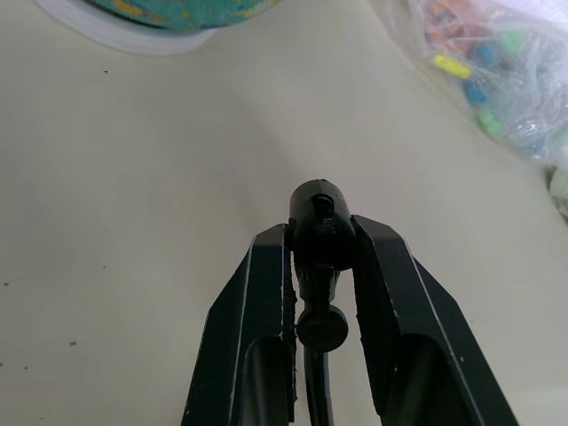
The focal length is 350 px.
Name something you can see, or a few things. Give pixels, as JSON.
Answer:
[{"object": "needle", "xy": [319, 222]}]

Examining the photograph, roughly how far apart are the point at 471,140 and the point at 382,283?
37.9 cm

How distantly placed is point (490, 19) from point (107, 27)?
1.527 ft

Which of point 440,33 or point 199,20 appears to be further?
point 440,33

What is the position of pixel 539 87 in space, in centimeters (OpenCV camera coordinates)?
(30.9, -15.0, 41.7)

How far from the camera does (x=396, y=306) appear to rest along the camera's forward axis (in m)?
0.063

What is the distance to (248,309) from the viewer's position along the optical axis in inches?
2.57

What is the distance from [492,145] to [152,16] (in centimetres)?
38.5

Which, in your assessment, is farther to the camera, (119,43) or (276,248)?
(119,43)

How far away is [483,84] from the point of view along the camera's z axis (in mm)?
392

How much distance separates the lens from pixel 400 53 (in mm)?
368

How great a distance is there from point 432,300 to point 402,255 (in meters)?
0.013

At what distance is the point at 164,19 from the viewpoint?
0.177 m

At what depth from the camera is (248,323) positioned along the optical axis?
2.48 inches

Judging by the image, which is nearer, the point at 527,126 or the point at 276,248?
the point at 276,248

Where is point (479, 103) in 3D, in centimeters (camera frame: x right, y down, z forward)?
(22.0, -12.1, 38.7)

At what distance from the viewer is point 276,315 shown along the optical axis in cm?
6.4

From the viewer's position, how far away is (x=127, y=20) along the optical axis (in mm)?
194
